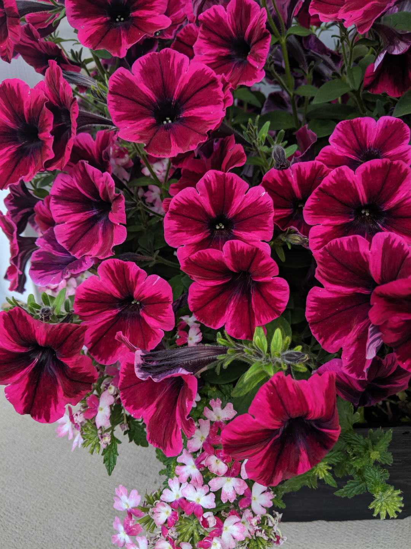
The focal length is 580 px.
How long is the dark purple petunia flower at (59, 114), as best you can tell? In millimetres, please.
64 mm
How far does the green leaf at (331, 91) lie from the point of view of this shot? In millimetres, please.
379 mm
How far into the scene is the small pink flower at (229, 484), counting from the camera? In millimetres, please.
345 mm
